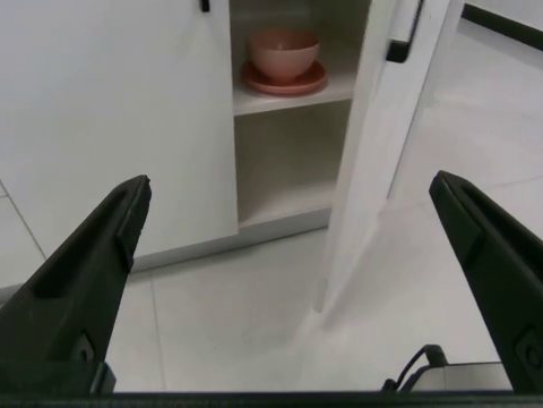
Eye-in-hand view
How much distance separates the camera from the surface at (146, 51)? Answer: I'd estimate 51.3 cm.
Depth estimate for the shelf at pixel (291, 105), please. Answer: Estimated at 68.3 cm.
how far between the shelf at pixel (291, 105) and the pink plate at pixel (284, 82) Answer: 5.0 cm
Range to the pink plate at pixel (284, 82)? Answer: That's 69.5 cm.
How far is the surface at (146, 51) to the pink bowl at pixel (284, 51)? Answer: About 24.3 cm.
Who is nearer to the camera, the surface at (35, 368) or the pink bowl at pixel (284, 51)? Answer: That would be the surface at (35, 368).
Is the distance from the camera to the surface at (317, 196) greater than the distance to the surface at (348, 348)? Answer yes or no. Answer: yes
